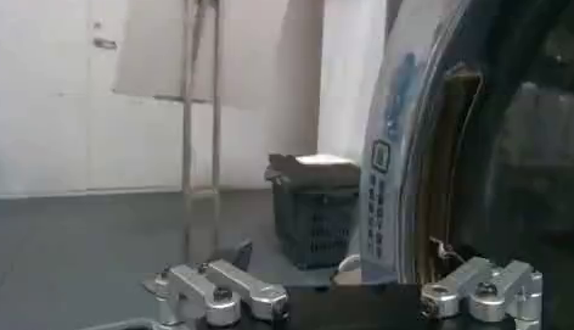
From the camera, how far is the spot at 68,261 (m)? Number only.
1.81

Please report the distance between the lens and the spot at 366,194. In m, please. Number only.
0.29

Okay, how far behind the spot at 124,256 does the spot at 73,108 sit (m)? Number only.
1.13

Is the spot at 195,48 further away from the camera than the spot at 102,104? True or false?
false

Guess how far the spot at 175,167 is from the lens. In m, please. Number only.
3.32

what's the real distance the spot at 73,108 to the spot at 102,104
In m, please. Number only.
0.20

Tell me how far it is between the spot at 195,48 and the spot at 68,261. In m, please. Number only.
1.09

